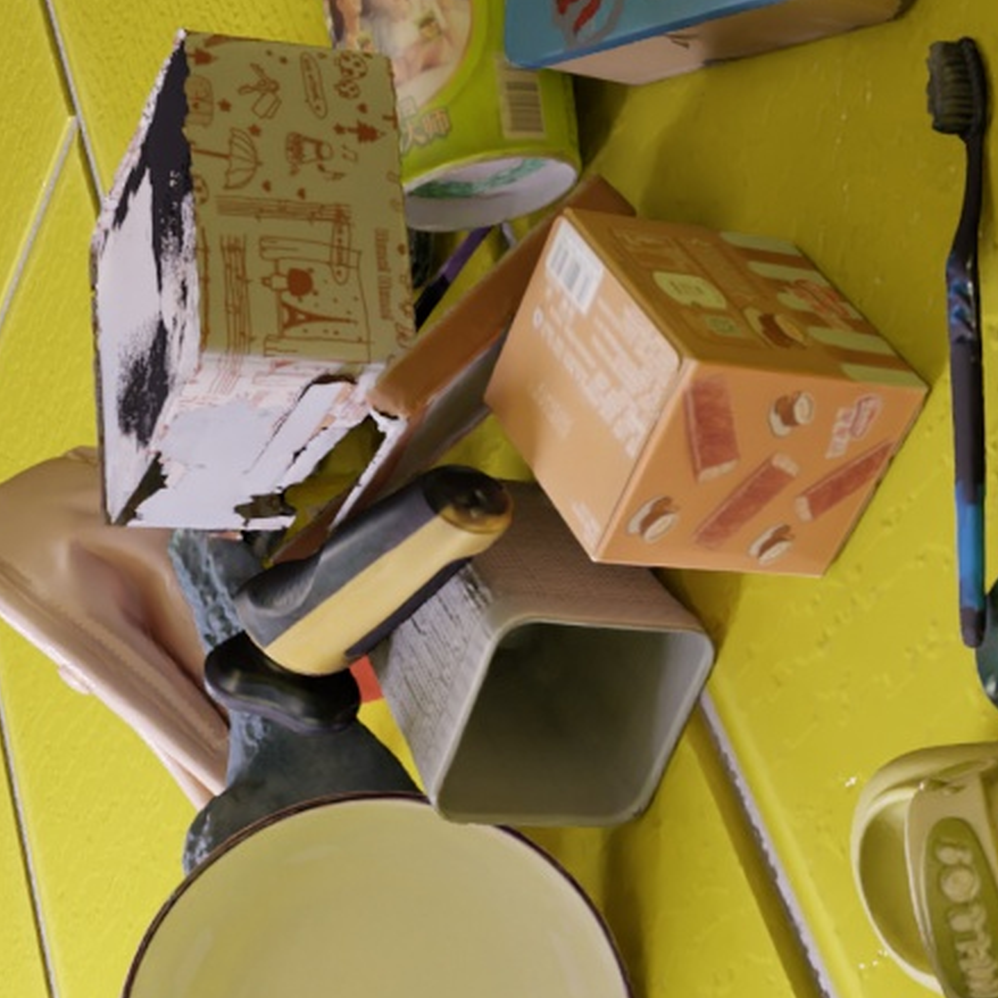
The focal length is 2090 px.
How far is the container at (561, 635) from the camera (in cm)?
77.7
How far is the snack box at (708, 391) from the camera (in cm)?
67.5
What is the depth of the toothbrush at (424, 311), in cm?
88.4
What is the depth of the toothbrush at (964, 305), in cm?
61.9
